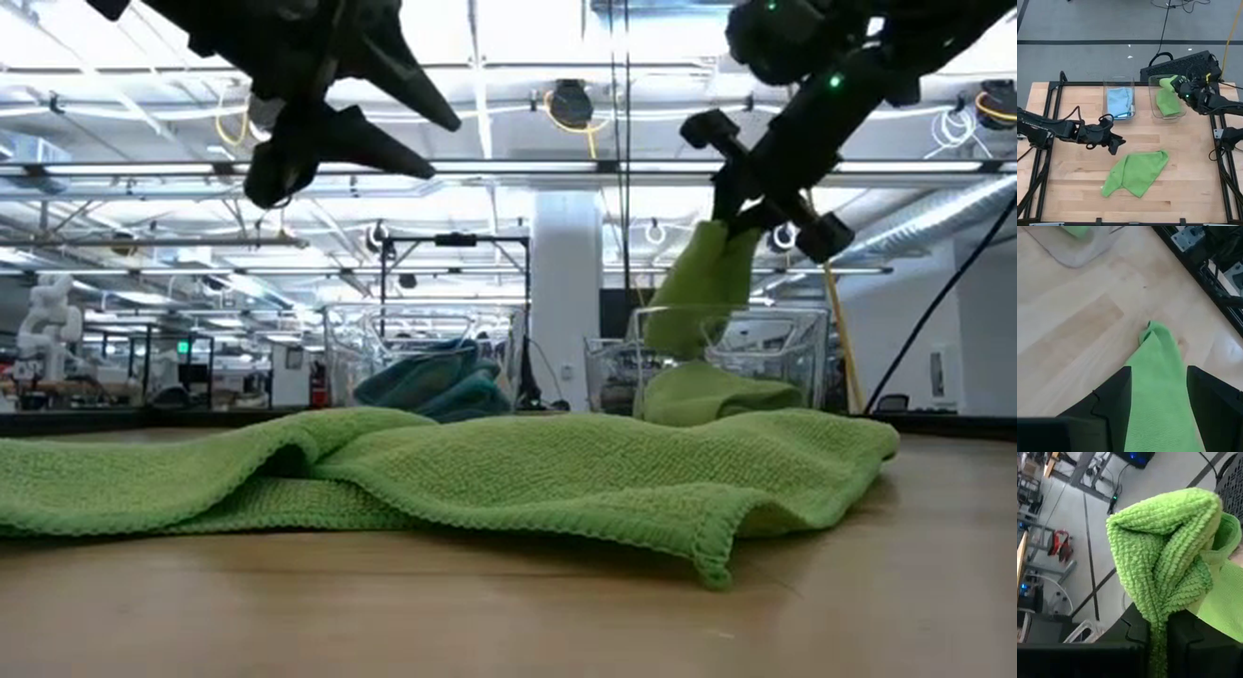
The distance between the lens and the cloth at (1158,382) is 334 mm.
